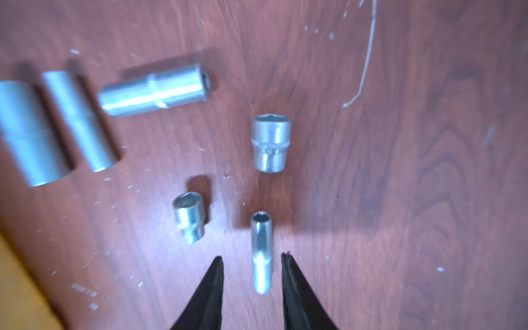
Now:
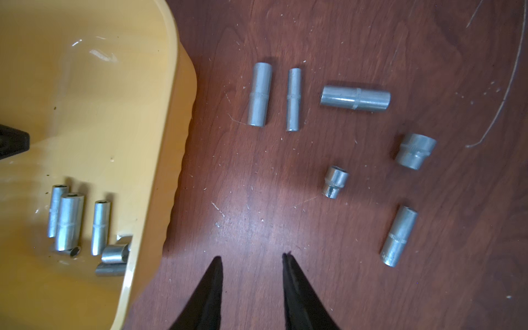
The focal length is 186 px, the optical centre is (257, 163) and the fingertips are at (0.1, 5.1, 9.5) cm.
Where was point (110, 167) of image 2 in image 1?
out of view
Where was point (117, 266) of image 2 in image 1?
out of view
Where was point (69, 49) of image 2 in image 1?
out of view
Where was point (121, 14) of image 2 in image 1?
out of view
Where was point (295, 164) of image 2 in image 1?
[142, 205]
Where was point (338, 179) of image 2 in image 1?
[185, 219]
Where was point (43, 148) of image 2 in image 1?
out of view
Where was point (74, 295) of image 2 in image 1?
out of view
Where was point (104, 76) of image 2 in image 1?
out of view
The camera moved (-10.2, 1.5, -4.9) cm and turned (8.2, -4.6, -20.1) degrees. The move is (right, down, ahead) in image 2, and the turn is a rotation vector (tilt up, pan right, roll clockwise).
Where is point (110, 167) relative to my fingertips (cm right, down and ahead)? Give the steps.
Match in image 1: out of view, so can't triangulate
Depth by eye ≈ 19.3 cm
Right of the camera = (x − centre x) × depth / focal length = (110 − 257) × 19.3 / 186 = -15.3 cm
Down from the camera = (y − centre y) × depth / focal length = (167 − 163) × 19.3 / 186 = 0.4 cm
From the fingertips = (right, down, depth) − fingertips = (-15.3, 0.4, 19.3) − (0.1, 5.1, 9.5) = (-15.4, -4.7, 9.8) cm
Between the fingers? no
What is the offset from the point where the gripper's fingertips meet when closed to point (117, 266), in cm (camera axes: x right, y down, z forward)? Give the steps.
Match in image 1: out of view, so can't triangulate
Depth by eye ≈ 18.5 cm
Right of the camera ≈ -14.0 cm
Down from the camera ≈ 9.7 cm
From the fingertips = (right, down, depth) − fingertips = (-14.0, 9.7, 18.5) − (0.1, 5.1, 9.5) = (-14.1, 4.6, 9.0) cm
Between the fingers? no
